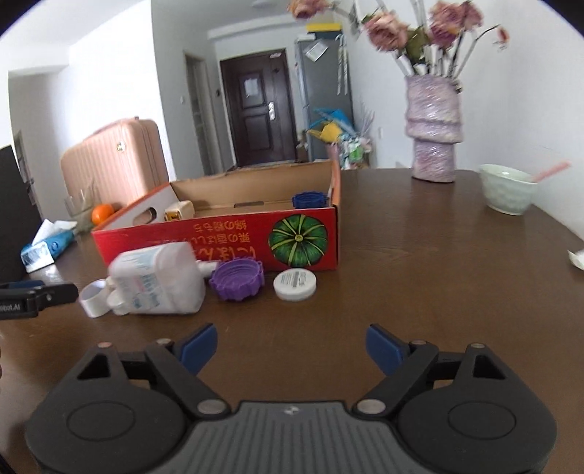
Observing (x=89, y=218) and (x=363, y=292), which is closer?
(x=363, y=292)

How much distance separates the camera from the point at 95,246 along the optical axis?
436 mm

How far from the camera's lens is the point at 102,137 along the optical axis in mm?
486

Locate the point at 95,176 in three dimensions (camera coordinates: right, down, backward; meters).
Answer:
(-0.512, -0.225, -0.538)

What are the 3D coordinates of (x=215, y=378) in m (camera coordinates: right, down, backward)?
(-0.055, 0.081, -0.175)

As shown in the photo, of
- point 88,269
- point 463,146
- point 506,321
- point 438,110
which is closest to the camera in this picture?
point 506,321

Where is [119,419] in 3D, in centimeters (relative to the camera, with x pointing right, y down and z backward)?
(-3.9, 3.5, -4.4)

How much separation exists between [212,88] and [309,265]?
4445 millimetres

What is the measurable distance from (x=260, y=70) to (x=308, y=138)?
2188 millimetres

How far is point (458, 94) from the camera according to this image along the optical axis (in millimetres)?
394

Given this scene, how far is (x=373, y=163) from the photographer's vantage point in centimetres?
195.1

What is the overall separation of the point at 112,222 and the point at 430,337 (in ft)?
1.349

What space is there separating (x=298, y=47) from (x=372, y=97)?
130.3cm

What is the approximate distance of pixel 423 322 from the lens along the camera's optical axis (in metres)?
0.195

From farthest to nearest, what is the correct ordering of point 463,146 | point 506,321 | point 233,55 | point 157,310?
point 233,55
point 463,146
point 157,310
point 506,321

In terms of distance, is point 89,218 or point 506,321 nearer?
point 506,321

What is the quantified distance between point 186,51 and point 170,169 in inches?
69.43

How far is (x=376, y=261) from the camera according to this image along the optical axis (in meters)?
0.278

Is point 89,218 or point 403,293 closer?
point 403,293

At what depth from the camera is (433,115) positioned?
42.5 centimetres

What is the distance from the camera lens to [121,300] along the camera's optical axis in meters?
0.243

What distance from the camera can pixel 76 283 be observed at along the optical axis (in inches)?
12.59

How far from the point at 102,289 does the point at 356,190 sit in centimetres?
44.4
